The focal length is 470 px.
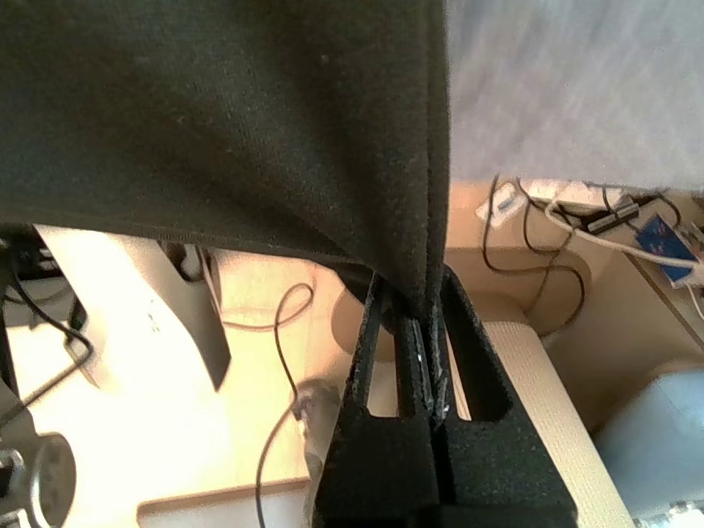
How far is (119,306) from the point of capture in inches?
21.77

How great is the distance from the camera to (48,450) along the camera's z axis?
1.855 ft

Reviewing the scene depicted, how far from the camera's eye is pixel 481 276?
41.94 inches

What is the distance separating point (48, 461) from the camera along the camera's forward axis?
0.566m

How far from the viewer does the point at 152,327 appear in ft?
1.899

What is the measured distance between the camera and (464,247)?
0.997 meters

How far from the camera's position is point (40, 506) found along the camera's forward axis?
0.536 m
